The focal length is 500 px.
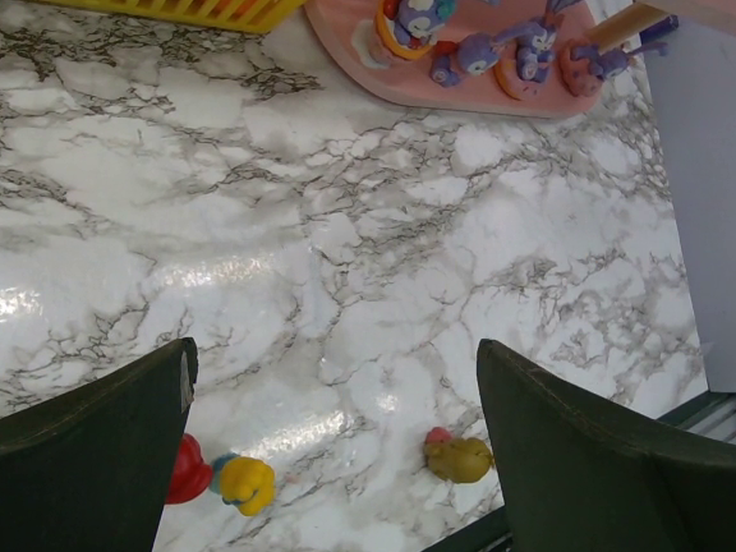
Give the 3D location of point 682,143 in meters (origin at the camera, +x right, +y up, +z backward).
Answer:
(0.460, 0.193, -0.739)

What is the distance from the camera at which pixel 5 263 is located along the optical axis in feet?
0.868

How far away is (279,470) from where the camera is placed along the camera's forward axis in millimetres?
335

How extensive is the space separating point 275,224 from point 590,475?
30.7 cm

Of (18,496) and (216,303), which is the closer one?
(18,496)

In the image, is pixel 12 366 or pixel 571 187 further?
pixel 571 187

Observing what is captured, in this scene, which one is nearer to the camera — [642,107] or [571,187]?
[571,187]

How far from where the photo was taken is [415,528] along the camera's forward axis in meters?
0.392

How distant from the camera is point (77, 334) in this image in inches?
10.99

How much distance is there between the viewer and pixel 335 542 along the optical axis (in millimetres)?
352

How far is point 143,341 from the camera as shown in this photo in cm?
29.8

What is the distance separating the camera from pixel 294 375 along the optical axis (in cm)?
35.1

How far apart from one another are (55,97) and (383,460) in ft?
1.082

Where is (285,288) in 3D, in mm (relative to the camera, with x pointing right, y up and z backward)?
(-59, -9, -357)

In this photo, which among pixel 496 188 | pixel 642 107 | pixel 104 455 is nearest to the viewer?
pixel 104 455

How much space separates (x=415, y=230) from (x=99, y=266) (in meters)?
0.249

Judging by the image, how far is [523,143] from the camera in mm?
535

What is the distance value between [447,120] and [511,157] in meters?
0.091

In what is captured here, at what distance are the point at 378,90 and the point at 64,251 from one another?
25.9cm

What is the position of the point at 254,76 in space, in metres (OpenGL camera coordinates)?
(-0.083, 0.146, -0.366)

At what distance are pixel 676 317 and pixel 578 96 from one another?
1.105ft

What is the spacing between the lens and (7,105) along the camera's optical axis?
0.902 feet

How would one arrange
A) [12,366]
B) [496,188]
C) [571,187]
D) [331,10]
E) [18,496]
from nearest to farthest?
1. [18,496]
2. [12,366]
3. [331,10]
4. [496,188]
5. [571,187]
